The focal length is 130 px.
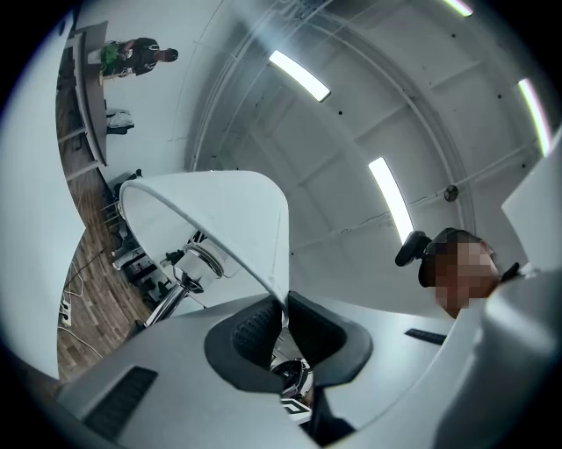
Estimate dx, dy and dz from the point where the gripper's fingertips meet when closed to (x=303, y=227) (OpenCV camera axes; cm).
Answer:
(54.3, 0.3, 344.2)

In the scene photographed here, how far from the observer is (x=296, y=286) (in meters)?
4.774

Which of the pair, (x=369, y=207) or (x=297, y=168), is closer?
(x=369, y=207)

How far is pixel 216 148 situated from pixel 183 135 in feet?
3.898

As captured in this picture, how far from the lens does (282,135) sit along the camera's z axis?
2.745 m

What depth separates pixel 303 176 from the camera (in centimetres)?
293.4

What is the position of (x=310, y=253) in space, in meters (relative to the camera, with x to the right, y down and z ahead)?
(0.803, 0.837, 3.793)

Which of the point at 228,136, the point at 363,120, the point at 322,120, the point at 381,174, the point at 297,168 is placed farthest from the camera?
the point at 228,136

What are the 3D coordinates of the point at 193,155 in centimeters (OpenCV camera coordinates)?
(-278.5, -218.5, 338.1)

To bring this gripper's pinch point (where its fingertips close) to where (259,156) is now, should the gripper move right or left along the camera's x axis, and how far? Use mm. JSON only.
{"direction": "left", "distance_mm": 660}

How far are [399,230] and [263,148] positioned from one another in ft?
11.236

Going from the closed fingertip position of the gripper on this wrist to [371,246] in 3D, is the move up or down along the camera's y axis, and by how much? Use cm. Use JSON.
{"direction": "down", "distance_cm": 42.7}

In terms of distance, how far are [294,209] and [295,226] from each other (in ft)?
1.719

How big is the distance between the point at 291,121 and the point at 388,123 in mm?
1932

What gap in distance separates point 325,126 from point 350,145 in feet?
2.016

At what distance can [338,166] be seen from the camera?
2.364 m

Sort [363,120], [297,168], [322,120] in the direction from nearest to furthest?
[363,120], [322,120], [297,168]

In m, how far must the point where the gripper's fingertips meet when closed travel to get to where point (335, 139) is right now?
2.805

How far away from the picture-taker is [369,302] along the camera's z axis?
124.27 inches

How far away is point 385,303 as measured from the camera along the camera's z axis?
282.4cm

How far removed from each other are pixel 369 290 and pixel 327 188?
2978 mm

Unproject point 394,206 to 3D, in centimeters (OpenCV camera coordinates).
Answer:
(134.4, -23.0, 130.9)

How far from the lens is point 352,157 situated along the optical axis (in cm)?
211.6

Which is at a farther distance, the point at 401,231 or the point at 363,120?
the point at 363,120

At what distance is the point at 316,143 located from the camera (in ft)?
7.875

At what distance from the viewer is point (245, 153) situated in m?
3.618
